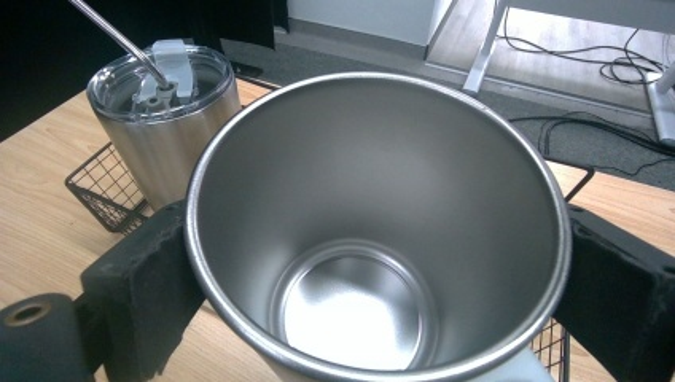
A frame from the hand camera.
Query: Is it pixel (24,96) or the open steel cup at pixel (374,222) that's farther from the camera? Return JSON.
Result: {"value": "pixel (24,96)"}
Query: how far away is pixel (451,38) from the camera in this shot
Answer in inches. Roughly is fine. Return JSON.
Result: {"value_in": 72}
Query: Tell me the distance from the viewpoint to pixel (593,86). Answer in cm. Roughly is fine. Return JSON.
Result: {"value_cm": 158}
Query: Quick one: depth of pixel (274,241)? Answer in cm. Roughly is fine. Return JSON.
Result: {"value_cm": 11}
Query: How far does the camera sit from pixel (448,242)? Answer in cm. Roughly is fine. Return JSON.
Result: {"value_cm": 11}
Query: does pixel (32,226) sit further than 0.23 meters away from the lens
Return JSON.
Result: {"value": true}
